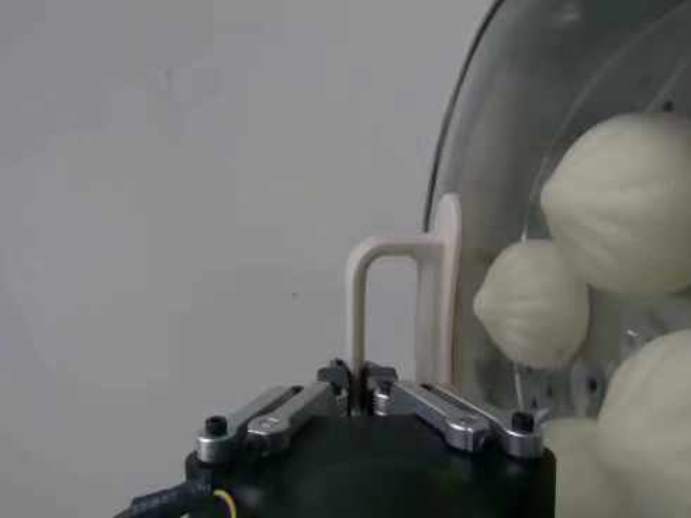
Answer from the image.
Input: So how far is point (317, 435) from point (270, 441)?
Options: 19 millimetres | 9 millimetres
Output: 19 millimetres
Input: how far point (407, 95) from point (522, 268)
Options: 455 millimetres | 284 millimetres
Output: 284 millimetres
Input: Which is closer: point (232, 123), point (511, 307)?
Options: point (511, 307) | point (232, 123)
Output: point (511, 307)
